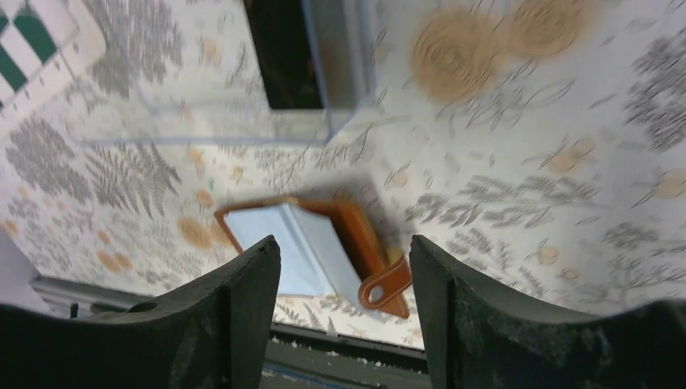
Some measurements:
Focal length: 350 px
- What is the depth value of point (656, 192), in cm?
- 17.0 cm
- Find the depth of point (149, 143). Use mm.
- 302 mm
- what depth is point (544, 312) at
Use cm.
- 6.8 cm
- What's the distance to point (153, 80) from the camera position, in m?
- 0.261 m
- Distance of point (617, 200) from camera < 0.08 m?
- no
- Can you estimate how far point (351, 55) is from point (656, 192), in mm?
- 169 mm
